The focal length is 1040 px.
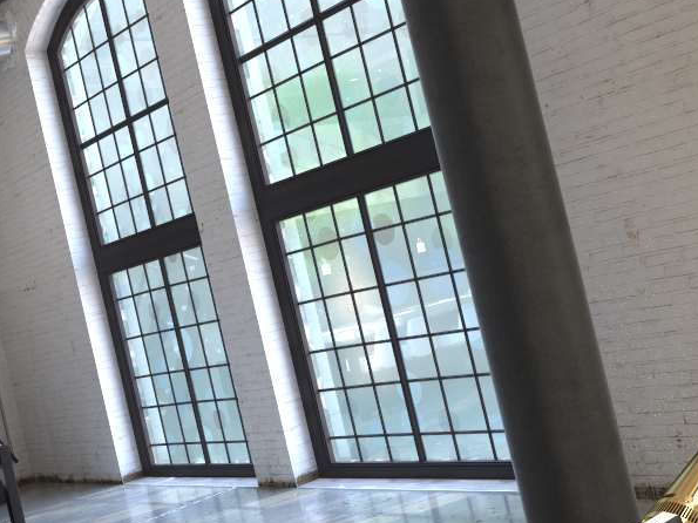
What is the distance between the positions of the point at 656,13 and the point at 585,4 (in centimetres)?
44

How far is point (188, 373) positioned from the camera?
1020cm

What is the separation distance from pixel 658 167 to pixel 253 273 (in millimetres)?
3936

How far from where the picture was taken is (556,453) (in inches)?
190

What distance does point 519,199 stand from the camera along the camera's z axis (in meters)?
4.82

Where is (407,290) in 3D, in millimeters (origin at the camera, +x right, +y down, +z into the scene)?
(435, 213, 7794)

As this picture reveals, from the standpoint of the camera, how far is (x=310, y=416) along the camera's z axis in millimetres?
8818

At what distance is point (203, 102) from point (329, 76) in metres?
1.33

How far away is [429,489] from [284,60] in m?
3.55

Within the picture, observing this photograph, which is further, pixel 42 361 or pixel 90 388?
pixel 42 361

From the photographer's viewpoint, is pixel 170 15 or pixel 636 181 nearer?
pixel 636 181

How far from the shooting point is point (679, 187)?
18.7 feet

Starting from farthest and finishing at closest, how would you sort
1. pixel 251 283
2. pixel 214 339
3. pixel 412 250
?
pixel 214 339 → pixel 251 283 → pixel 412 250

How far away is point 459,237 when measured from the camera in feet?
16.6

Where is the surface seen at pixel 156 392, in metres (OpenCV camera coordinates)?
(-2.00, 1.36, 10.75)

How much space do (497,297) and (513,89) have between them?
97cm

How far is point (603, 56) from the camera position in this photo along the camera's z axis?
5887 mm

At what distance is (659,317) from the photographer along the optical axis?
592 cm

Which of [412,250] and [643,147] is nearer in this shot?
[643,147]

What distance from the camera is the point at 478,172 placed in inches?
191

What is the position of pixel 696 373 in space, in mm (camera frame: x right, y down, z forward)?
(1899, 613, 5812)

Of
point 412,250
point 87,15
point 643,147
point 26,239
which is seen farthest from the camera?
point 26,239

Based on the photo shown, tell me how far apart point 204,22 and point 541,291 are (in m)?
5.03
